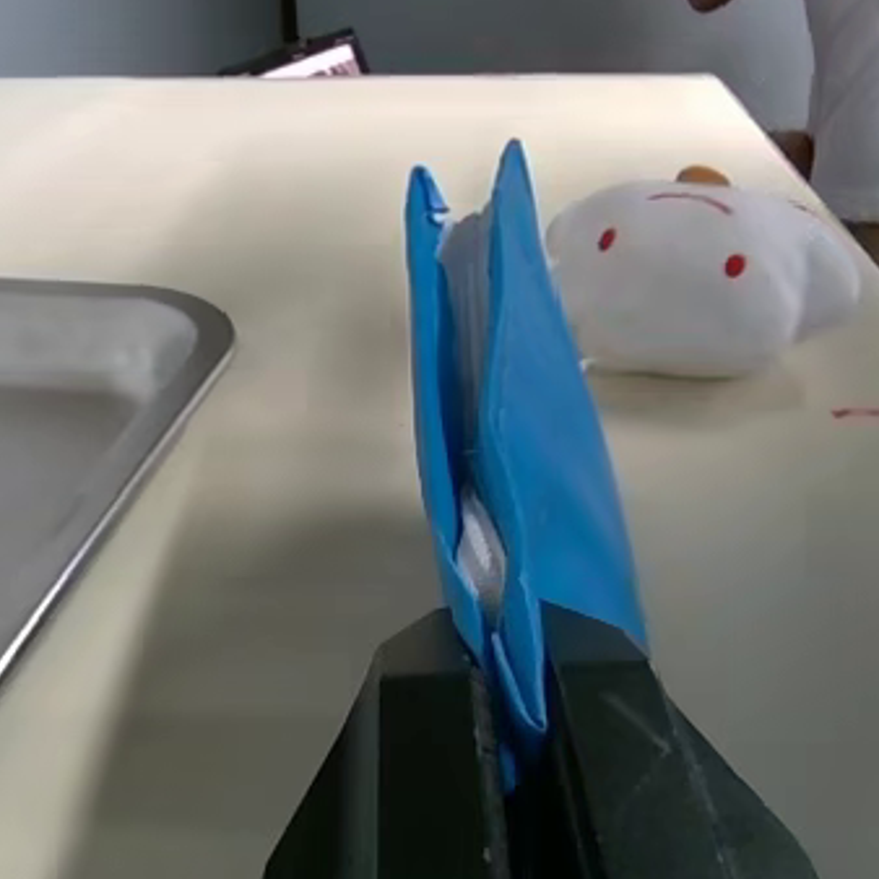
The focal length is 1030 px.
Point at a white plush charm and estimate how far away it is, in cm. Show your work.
Pixel: (693, 276)
Endpoints: (684, 171), (729, 374)
Size in the image = √((729 - 684)² + (374 - 171)²) = 208 px
True size ≈ 5.8 cm
Depth = focal length × true size / size in the image = 1030 × 5.8 / 208 = 28.7 cm
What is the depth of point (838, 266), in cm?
28.3
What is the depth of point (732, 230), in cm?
27.5
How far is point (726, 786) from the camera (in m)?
0.067
